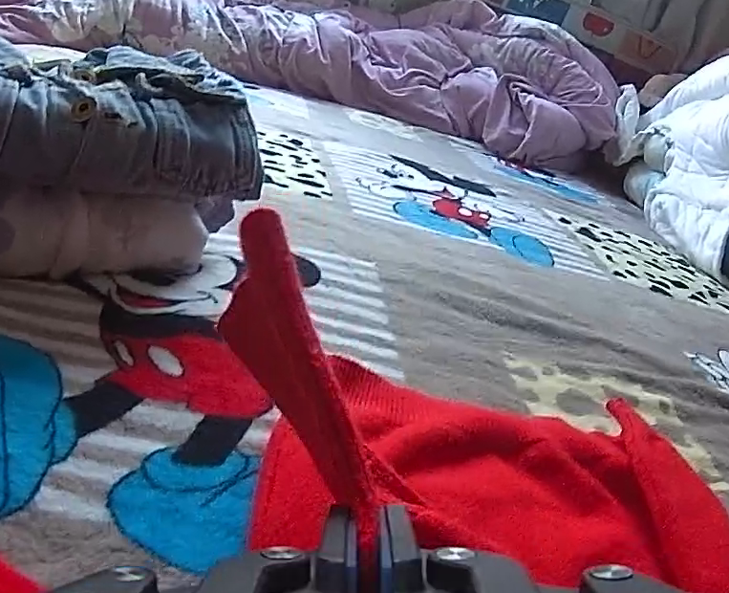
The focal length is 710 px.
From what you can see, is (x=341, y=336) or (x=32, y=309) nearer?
(x=32, y=309)

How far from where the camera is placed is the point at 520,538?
0.914 feet

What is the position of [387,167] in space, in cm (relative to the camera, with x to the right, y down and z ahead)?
(3.0, -16.8, 92.4)

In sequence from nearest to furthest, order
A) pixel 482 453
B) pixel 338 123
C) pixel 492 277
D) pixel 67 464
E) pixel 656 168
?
pixel 67 464
pixel 482 453
pixel 492 277
pixel 338 123
pixel 656 168

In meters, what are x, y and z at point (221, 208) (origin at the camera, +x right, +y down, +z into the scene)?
(-0.094, -0.058, 0.463)

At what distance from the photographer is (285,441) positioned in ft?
0.96

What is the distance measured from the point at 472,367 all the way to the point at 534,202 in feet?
2.08

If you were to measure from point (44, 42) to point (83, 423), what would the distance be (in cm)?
111.9

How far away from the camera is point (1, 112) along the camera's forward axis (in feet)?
1.05

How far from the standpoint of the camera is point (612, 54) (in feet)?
5.70

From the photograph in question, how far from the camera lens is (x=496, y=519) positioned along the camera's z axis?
0.29m

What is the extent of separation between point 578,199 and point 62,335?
1.02m

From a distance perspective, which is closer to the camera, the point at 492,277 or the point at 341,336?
the point at 341,336

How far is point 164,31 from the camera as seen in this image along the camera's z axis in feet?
4.09

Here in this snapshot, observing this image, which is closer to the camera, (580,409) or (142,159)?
(142,159)

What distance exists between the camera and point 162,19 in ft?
4.09

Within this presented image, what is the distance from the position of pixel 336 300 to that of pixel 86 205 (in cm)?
17.2

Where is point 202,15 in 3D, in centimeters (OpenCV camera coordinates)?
(-31.3, -55.0, 129.1)

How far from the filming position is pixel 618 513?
0.32 metres

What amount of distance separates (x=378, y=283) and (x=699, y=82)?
1.11m

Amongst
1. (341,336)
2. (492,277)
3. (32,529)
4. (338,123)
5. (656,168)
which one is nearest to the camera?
(32,529)

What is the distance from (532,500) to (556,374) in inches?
7.03

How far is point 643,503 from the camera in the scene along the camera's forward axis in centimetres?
33.2
